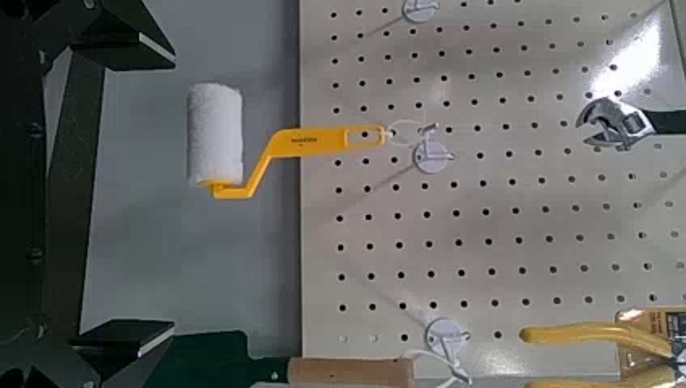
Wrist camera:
How far away does the spot at pixel (515, 25) sit from the point where this was shot? In centimeters, please. about 38cm
Which is the more distant of the spot at pixel (165, 133) and the spot at pixel (568, 81)? the spot at pixel (165, 133)
How far back from the lens is the spot at pixel (631, 193)? In centimeters, please. about 34cm
Could you estimate how far the spot at pixel (379, 172) is from the camera? In centimeters, please. about 36cm
So how far away from us is the spot at pixel (322, 264) in this picture? In centimeters, please. about 35cm
Find the real distance, not the image one, between the spot at pixel (322, 264) and the spot at pixel (379, 172). In centimeters, please. about 11cm
